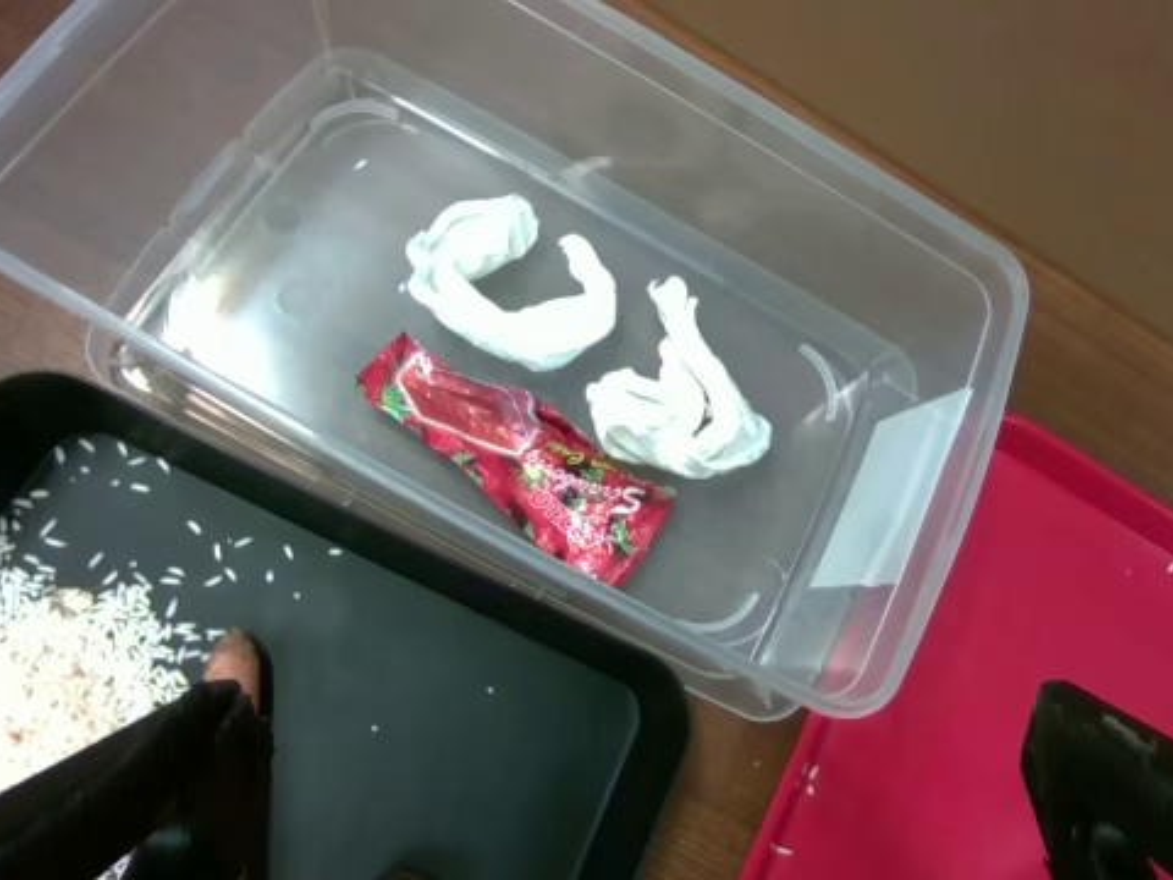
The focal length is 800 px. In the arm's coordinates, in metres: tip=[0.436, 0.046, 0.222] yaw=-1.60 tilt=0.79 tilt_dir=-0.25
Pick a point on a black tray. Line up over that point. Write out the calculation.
Black tray: at (485, 729)
Where the gripper would land: (509, 703)
Gap right in the image: about -0.009 m
Gap up in the image: about -0.010 m
Image right, in the arm's axes = (cos(yaw), sin(yaw)) = (cos(-1.60), sin(-1.60)) = (-0.029, -1.000)
Image up, in the arm's axes = (-sin(yaw), cos(yaw)) = (1.000, -0.029)
Move = gap right * image right + gap up * image up = -0.009 * (-0.029, -1.000) + (-0.010) * (1.000, -0.029) = (-0.010, 0.009) m
Target = tip + move = (0.436, 0.046) + (-0.010, 0.009) = (0.426, 0.055) m
Distance to move = sqrt((-0.010)^2 + 0.009^2) = 0.013 m
Lined up to begin with (within 0.02 m)? 0.013 < 0.02, so yes
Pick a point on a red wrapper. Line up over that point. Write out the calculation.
Red wrapper: at (577, 502)
Where the gripper would land: (509, 703)
Gap right in the image: about 0.022 m
Gap up in the image: about 0.078 m
Image right, in the arm's axes = (cos(yaw), sin(yaw)) = (cos(-1.60), sin(-1.60)) = (-0.029, -1.000)
Image up, in the arm's axes = (-sin(yaw), cos(yaw)) = (1.000, -0.029)
Move = gap right * image right + gap up * image up = 0.022 * (-0.029, -1.000) + 0.078 * (1.000, -0.029) = (0.077, -0.024) m
Target = tip + move = (0.436, 0.046) + (0.077, -0.024) = (0.513, 0.022) m
Distance to move = sqrt(0.077^2 + (-0.024)^2) = 0.081 m
Lined up to begin with (within 0.02 m)? 0.081 >= 0.02, so no
